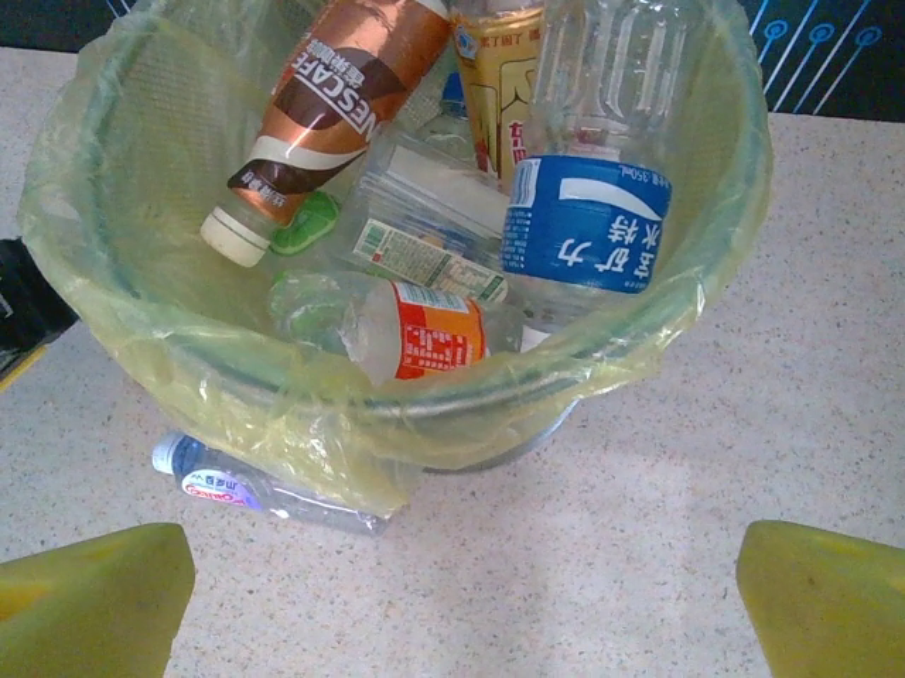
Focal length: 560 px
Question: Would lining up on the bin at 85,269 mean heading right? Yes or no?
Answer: no

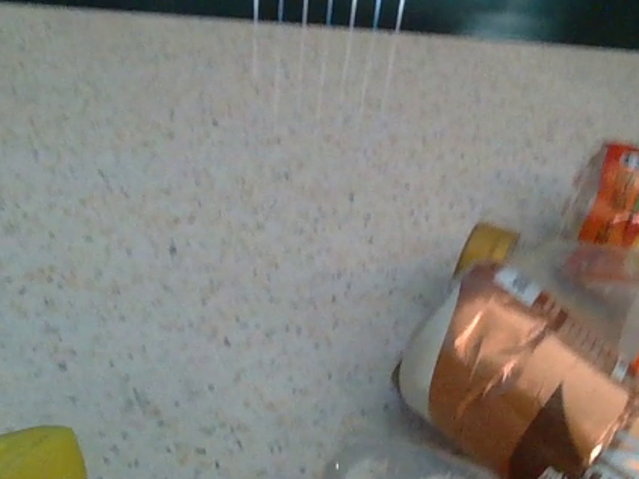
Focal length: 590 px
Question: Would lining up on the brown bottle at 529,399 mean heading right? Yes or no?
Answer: yes

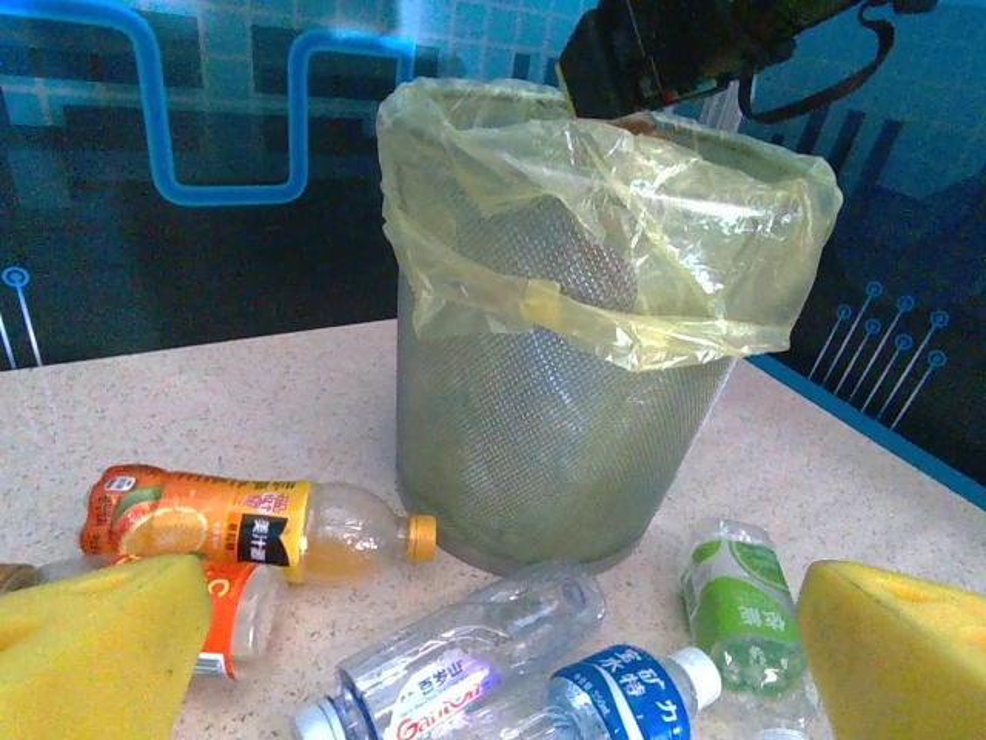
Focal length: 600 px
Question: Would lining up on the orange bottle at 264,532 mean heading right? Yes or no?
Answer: no

